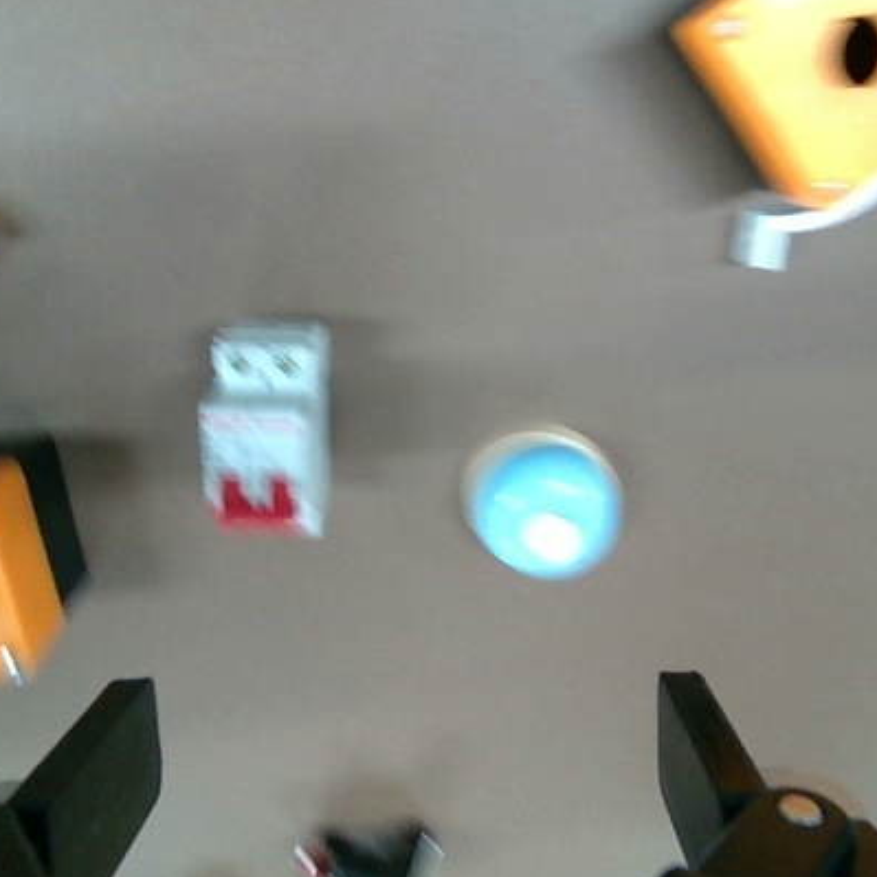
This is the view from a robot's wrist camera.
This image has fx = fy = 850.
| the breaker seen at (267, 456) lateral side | Left |
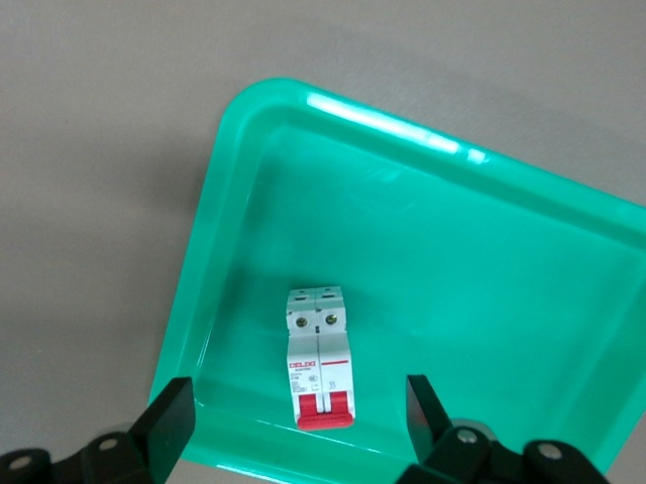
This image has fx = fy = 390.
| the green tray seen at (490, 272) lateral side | Right |
